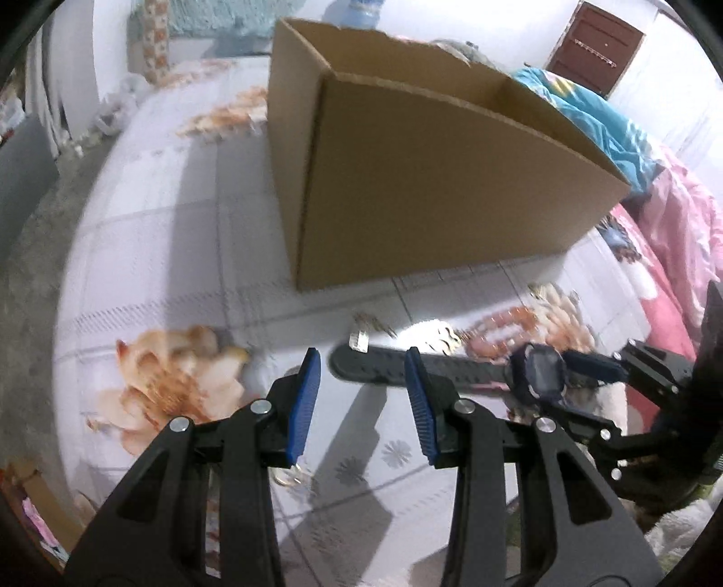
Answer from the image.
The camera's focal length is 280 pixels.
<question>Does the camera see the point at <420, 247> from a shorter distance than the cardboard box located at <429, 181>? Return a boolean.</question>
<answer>false</answer>
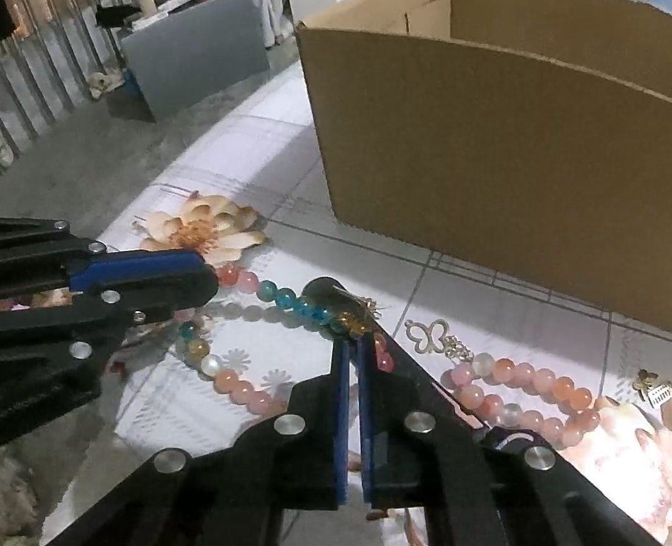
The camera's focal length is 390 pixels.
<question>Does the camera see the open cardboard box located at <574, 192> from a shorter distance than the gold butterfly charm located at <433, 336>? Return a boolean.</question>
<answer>true</answer>
